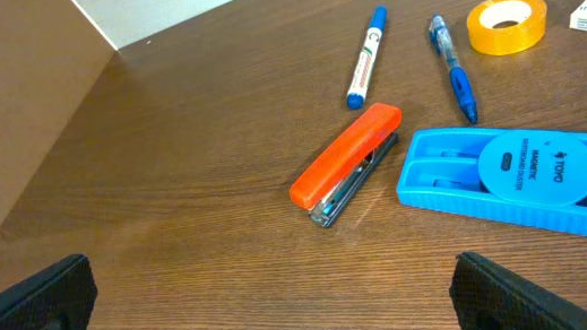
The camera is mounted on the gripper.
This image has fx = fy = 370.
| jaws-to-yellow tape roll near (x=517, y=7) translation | 194 mm to the right, then 41 mm up, then 242 mm forward |
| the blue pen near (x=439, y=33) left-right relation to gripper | right |
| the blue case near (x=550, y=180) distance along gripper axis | 92 mm |
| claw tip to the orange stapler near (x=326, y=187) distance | 150 mm |
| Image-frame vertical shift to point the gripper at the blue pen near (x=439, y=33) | up |
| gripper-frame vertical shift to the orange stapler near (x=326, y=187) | 61 mm down |
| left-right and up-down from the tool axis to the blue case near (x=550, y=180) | 143 mm to the right, then 30 mm down |
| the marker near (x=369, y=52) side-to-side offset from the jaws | 86 mm to the right |
